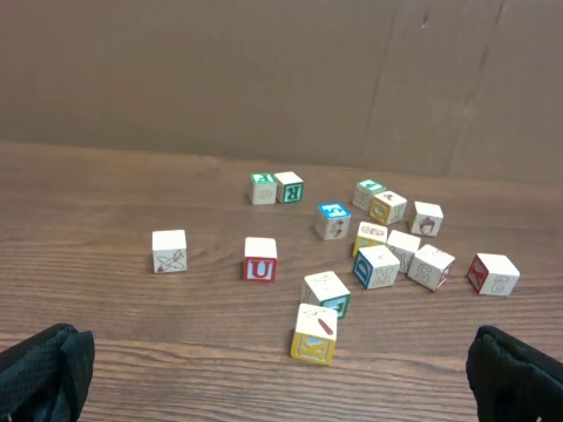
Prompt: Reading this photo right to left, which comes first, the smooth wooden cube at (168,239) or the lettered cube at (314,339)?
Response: the lettered cube

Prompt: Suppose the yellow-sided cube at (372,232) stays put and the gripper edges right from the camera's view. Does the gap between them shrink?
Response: yes

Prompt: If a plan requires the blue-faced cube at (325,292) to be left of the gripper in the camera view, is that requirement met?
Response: no

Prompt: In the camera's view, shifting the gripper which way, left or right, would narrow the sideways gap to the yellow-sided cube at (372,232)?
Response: right

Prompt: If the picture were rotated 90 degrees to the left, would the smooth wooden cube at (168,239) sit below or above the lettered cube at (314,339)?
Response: below

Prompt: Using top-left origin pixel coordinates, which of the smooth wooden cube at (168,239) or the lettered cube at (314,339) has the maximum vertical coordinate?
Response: the lettered cube

